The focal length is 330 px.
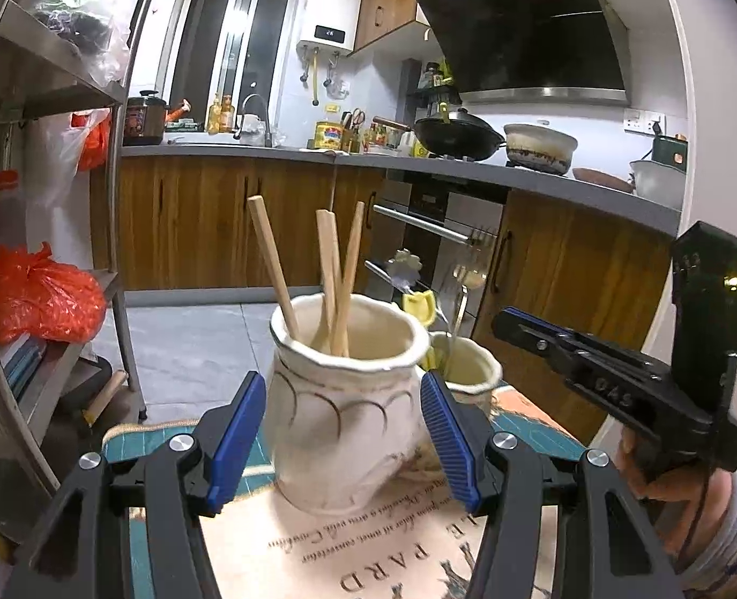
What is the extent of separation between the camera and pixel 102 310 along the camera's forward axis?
1.419 ft

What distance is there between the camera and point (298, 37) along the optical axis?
1.52 meters

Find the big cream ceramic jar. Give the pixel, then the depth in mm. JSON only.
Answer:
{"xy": [344, 406], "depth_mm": 147}

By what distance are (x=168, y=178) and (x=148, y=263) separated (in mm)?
411

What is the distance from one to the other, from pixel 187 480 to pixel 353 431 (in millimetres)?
96

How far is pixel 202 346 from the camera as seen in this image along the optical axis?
3.935ft

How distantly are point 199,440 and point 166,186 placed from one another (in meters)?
1.50

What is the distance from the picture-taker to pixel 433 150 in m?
1.18

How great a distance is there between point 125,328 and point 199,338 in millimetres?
589

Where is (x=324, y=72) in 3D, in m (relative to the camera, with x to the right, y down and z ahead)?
(-0.252, -1.447, 1.725)

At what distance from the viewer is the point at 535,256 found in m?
0.63

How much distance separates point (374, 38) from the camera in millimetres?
1412

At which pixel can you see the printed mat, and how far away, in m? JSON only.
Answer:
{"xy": [344, 562], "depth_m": 0.156}

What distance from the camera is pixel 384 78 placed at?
5.561ft

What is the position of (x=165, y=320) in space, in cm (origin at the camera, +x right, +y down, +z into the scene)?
(-92.2, 10.0, 130.3)

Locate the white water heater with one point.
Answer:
[331, 16]

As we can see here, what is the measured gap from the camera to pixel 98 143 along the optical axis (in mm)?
800

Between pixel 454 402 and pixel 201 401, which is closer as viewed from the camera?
pixel 454 402

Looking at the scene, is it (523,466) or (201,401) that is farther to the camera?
(201,401)

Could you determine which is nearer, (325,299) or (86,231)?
(325,299)
